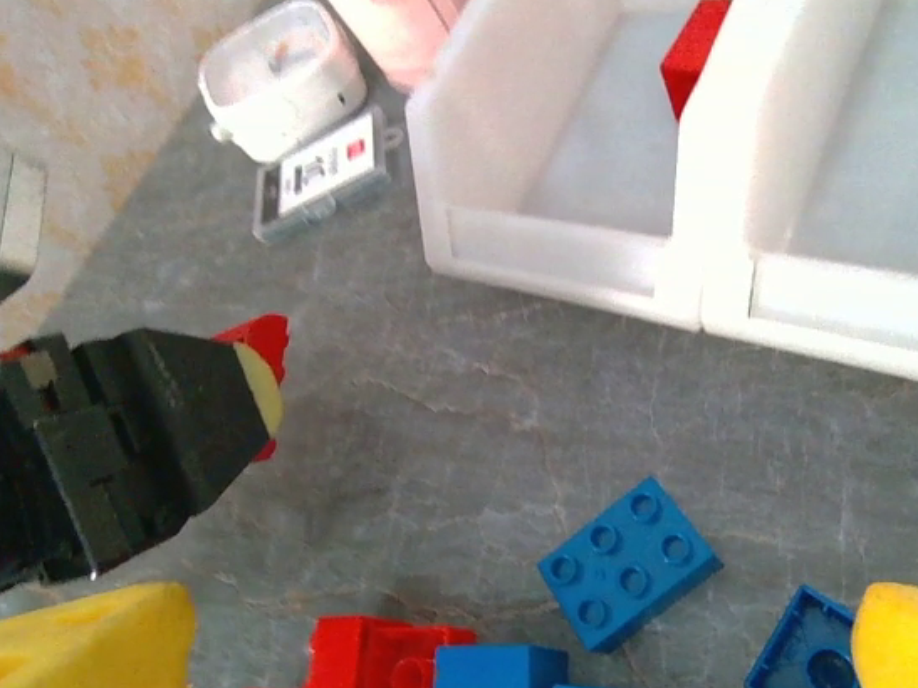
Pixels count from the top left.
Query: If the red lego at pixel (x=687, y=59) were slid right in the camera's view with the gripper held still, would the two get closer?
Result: No.
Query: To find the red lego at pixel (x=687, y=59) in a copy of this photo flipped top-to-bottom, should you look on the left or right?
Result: Right.
